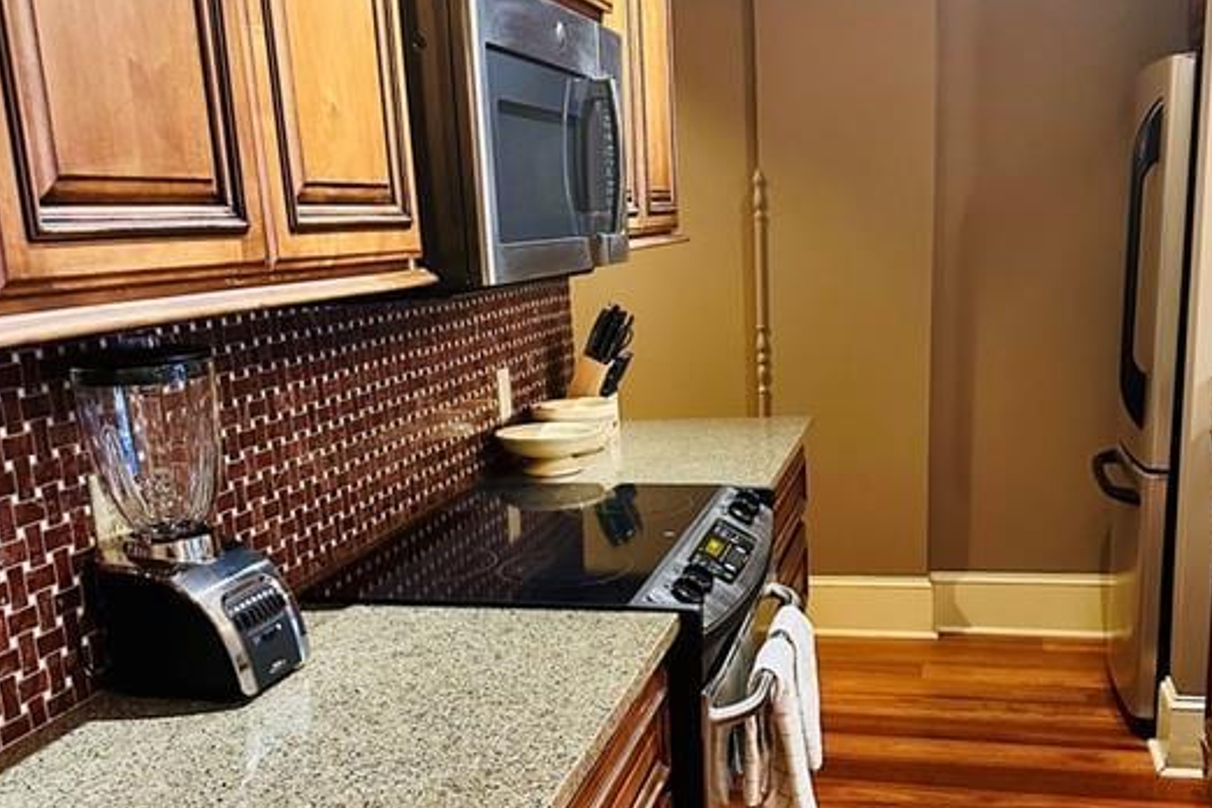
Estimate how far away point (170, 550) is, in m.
1.30
